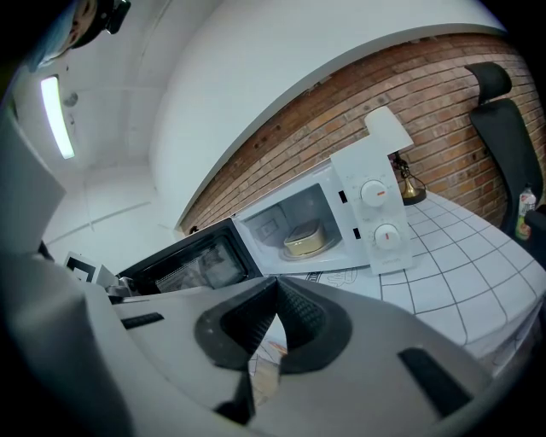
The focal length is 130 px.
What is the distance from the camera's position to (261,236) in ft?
1.650

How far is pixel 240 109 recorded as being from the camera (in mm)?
601

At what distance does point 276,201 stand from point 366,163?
0.661 ft

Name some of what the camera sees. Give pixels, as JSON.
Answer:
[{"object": "ceiling light strip", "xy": [54, 115]}]

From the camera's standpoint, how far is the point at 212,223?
143.0 centimetres

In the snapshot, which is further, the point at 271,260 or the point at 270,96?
the point at 270,96

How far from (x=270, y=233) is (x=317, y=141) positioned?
52.5cm

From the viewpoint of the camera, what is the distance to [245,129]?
64.4 centimetres

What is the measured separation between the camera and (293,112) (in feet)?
1.968

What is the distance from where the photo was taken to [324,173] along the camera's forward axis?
229mm

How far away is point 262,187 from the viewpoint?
0.881 meters

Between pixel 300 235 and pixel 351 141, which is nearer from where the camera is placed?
pixel 300 235

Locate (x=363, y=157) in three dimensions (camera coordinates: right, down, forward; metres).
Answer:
(0.131, -0.086, 0.159)

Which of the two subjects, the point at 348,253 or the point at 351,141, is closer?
the point at 348,253

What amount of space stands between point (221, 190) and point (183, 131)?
0.691 m

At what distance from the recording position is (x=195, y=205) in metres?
1.512

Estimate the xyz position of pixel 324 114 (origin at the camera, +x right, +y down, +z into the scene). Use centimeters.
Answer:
(24.9, -50.9, 53.1)

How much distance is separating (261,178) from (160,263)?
2.438 ft
